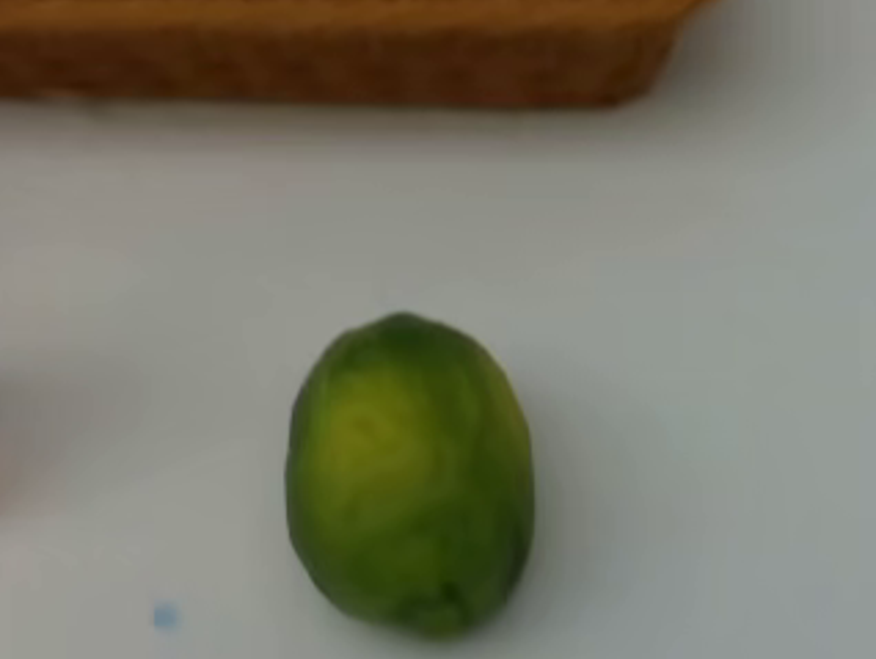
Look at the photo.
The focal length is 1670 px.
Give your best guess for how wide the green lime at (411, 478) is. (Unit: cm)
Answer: 5.6
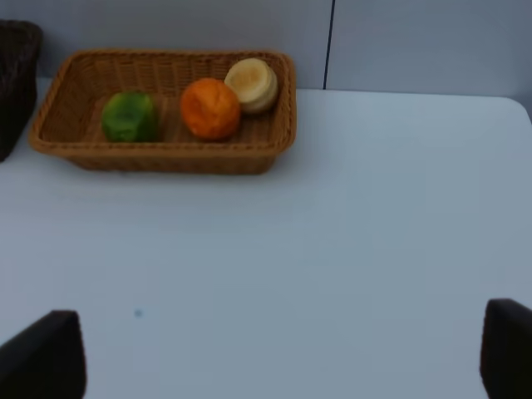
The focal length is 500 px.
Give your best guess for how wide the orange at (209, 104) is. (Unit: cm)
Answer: 7.1
